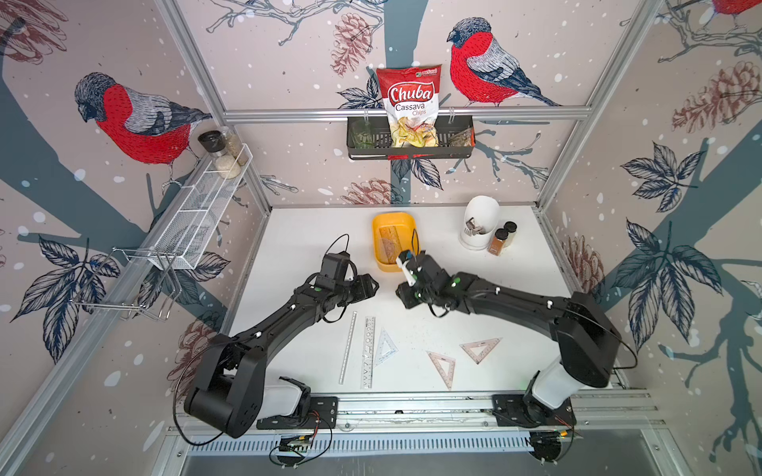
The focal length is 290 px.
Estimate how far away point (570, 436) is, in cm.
69.0
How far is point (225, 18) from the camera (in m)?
0.77
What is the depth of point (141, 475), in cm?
67.9
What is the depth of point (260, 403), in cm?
45.7
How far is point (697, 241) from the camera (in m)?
0.64
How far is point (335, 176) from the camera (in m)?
1.18
